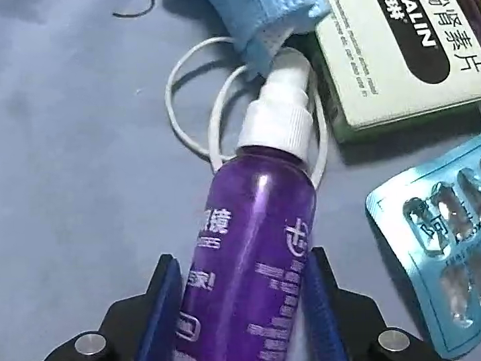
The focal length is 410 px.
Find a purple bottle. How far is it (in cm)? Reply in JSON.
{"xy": [242, 293], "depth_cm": 9.5}
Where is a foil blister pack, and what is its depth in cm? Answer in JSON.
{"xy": [458, 221], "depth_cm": 13.3}
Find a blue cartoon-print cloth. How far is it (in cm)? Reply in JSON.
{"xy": [29, 181], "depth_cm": 13.3}
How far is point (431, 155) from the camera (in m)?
0.15
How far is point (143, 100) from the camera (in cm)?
14.7
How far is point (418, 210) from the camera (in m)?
0.13
